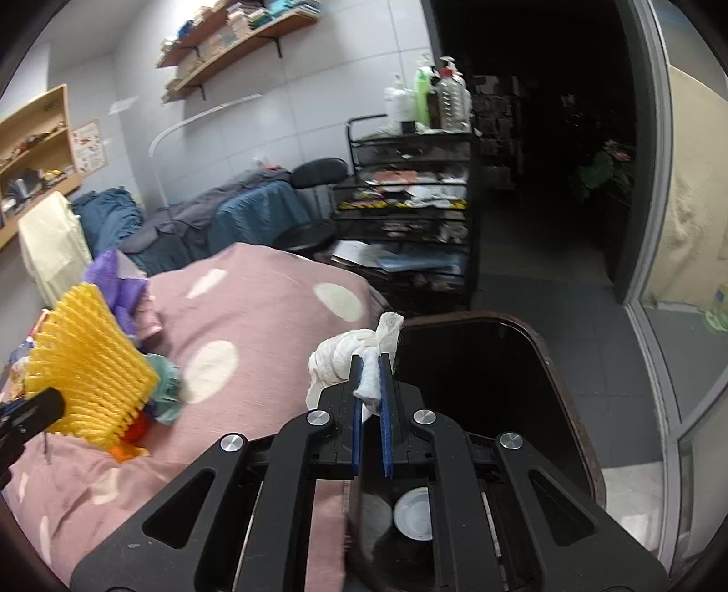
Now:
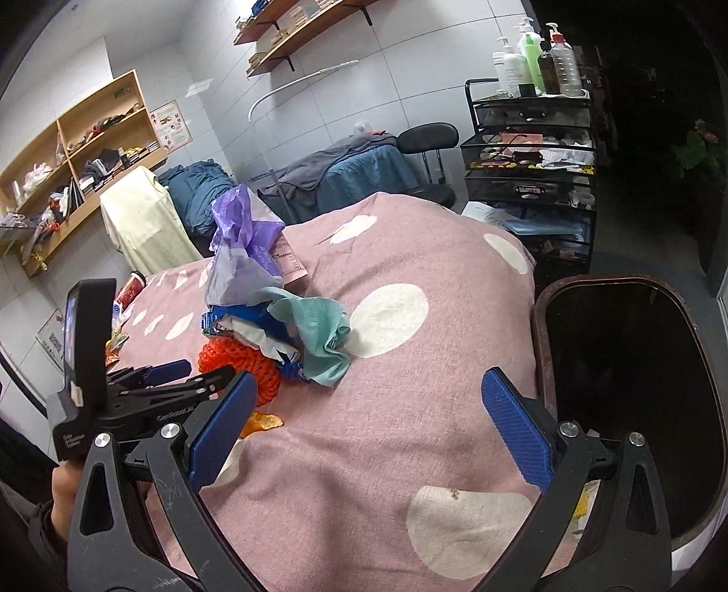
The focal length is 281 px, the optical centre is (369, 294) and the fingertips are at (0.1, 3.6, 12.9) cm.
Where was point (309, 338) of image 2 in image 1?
[151, 387]
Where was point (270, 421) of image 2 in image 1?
[140, 453]
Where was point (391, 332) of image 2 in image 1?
[207, 383]
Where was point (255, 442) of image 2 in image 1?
[123, 467]
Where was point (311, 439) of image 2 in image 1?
[154, 466]
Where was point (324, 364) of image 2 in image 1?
[166, 407]
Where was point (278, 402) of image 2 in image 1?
[147, 437]
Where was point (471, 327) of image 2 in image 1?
[266, 380]
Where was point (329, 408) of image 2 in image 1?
[168, 443]
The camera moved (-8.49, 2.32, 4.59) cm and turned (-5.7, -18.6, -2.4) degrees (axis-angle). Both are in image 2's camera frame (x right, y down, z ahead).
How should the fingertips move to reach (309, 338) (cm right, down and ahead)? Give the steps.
Match in image 1: (151, 387)
Lens distortion: too large to triangulate
Estimated depth ≈ 19.5 cm
Right of the camera = (x - centre x) · depth / focal length = (309 - 369) · 19.5 / 281 = -4.2 cm
Down from the camera = (y - centre y) · depth / focal length = (338 - 294) · 19.5 / 281 = 3.1 cm
From the fingertips = (right, down, depth) - fingertips = (-4.2, 3.1, 19.5) - (0.1, 3.6, 12.9) = (-4.3, -0.5, 6.6) cm
Would closing now pinch that exact spot? no
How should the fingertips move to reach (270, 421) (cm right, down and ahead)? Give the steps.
Match in image 1: (140, 453)
Lens distortion: too large to triangulate
Estimated depth ≈ 22.1 cm
Right of the camera ≈ -8.9 cm
Down from the camera ≈ 11.3 cm
From the fingertips = (right, down, depth) - fingertips = (-8.9, 11.3, 22.1) - (0.1, 3.6, 12.9) = (-9.0, 7.7, 9.2) cm
Would closing now pinch that exact spot? no
